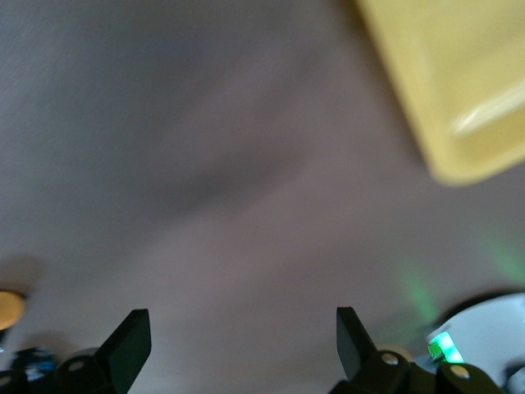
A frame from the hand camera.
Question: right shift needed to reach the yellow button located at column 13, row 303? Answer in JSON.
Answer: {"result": false}

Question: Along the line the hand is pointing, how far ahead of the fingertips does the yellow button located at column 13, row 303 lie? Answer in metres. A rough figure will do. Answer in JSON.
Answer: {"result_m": 0.14}

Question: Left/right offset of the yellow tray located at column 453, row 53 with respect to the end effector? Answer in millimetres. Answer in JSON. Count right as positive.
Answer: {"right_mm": 130}

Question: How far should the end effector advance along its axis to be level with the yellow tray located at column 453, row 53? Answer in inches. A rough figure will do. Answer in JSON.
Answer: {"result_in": 2}

